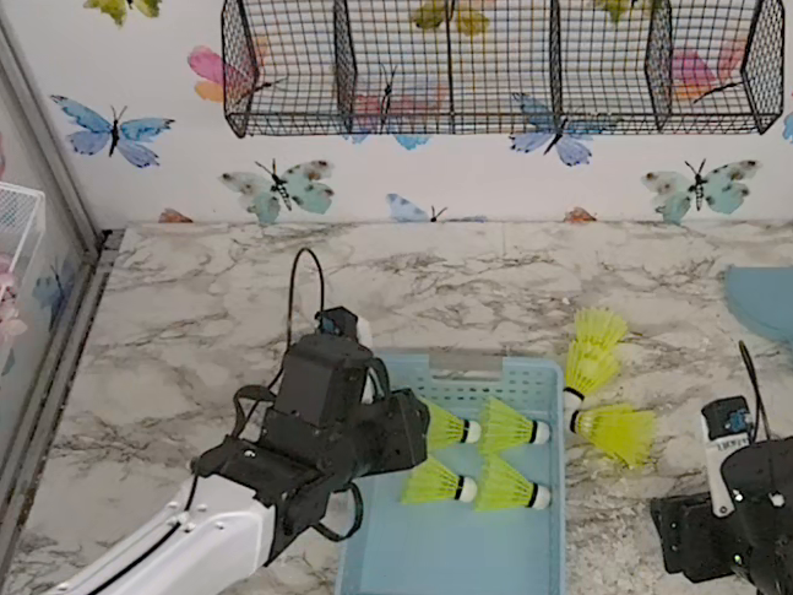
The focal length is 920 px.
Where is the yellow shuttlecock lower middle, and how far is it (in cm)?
(499, 486), 95.8 cm
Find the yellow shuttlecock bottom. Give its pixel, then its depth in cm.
(501, 428), 100.5 cm
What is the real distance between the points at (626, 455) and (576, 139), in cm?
40.9
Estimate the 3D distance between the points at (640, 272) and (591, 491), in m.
0.33
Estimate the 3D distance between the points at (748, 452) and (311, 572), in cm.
47.5
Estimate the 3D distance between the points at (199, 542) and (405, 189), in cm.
74.0
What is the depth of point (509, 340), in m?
1.13
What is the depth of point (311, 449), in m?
0.67
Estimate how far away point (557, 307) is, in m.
1.16
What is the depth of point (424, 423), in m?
0.86
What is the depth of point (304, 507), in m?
0.64
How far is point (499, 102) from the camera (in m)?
1.12
